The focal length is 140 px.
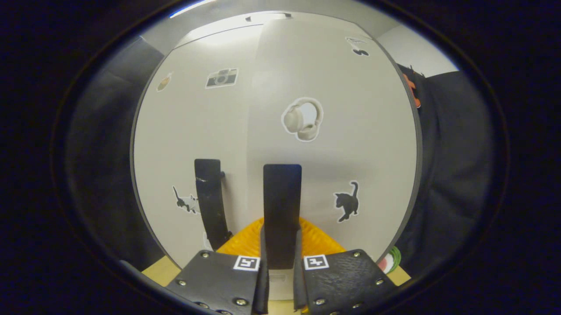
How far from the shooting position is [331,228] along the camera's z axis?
160 millimetres

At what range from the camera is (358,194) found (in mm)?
156

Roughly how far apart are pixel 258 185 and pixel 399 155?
0.201 m

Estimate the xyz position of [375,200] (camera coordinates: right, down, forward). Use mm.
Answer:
(130, 62, 155)

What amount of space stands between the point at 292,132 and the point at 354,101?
0.317ft

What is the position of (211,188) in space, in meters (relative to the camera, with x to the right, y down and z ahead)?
(-0.071, 0.032, 0.126)

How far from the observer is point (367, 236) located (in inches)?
6.23

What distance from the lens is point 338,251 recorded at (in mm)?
73

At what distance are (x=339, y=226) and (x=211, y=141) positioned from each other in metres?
0.211

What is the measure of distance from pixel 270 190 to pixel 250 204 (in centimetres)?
6.5

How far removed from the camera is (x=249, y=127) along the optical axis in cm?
16.0

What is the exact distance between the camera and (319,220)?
160mm

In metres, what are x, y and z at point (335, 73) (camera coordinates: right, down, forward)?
(0.074, -0.138, 0.148)

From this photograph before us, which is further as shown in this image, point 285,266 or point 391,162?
point 391,162

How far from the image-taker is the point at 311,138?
155mm

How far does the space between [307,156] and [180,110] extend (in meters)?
0.200

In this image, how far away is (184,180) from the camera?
165 mm

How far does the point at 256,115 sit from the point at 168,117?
150 mm

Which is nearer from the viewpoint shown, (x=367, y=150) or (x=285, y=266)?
(x=285, y=266)

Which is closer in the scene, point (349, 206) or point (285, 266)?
point (285, 266)

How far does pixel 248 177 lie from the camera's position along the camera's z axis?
0.162 meters
